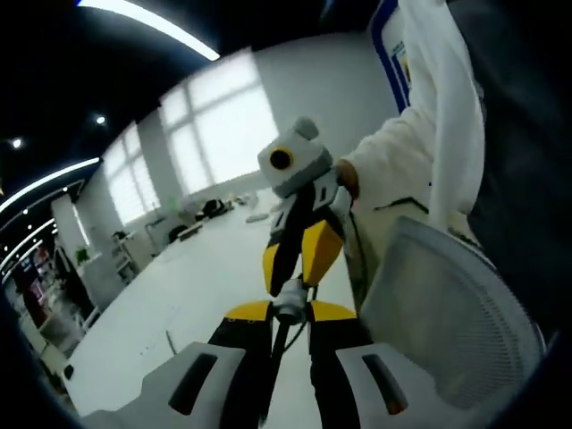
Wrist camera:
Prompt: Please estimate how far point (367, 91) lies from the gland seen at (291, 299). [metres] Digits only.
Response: 2.62

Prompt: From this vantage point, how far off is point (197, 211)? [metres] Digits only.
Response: 2.05

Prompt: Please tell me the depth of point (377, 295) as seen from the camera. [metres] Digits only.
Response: 0.30

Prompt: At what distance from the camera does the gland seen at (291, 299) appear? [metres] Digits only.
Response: 0.11

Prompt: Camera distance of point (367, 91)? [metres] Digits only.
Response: 1.90

